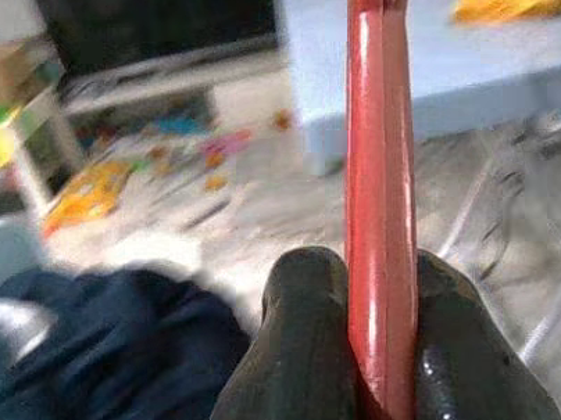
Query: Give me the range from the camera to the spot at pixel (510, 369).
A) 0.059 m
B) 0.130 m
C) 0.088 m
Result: A) 0.059 m
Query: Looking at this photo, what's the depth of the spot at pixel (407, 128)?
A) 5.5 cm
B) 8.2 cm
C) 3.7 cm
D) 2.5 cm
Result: B) 8.2 cm
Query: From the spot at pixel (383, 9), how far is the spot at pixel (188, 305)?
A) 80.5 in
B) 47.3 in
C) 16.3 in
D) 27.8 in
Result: C) 16.3 in
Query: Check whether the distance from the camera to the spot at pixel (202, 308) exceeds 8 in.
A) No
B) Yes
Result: B) Yes
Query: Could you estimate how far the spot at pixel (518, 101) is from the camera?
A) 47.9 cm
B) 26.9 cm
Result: A) 47.9 cm
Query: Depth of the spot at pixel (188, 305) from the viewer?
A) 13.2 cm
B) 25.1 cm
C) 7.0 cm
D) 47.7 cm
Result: D) 47.7 cm
